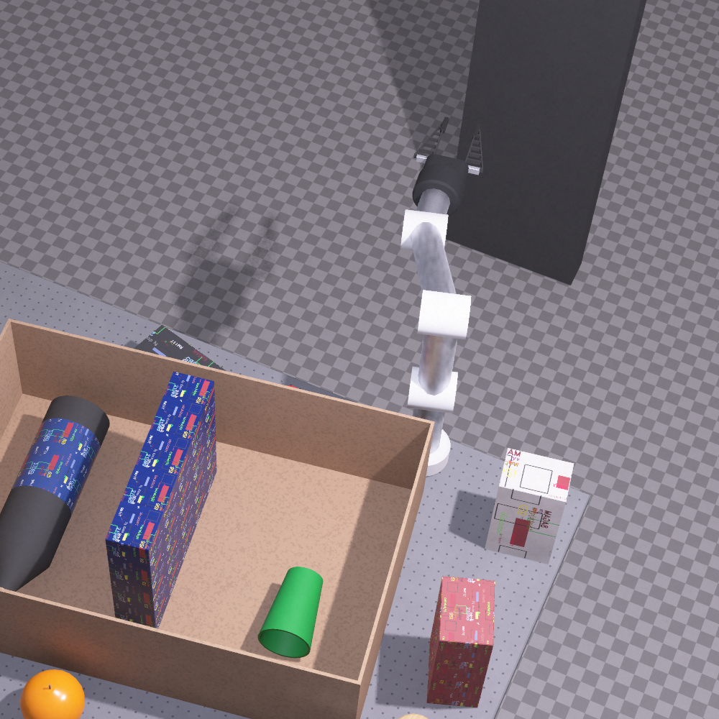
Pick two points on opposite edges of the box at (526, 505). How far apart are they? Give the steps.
True span: about 8.8 cm
Opposite edges: (496, 498), (562, 514)
Span in pixels = sqrt((562 - 496)^2 + (514 - 498)^2) = 68 px
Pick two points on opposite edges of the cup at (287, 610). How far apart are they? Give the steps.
True span: about 6.0 cm
Opposite edges: (270, 607), (316, 616)
Span in pixels = sqrt((316 - 270)^2 + (616 - 607)^2) = 47 px
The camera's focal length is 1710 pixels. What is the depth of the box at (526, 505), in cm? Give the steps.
Distance from the camera = focal length * true span / span in pixels = 1710 * 8.8 / 68 = 221.3 cm
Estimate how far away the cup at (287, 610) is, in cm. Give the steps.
Distance from the camera = focal length * true span / span in pixels = 1710 * 6.0 / 47 = 218.3 cm
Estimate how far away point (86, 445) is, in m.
2.340
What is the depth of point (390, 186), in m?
3.904
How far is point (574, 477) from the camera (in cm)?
344.9
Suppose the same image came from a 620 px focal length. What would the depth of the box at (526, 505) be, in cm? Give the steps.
Distance from the camera = focal length * true span / span in pixels = 620 * 8.8 / 68 = 80.2 cm
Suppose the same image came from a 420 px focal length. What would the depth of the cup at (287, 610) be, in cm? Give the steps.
Distance from the camera = focal length * true span / span in pixels = 420 * 6.0 / 47 = 53.6 cm
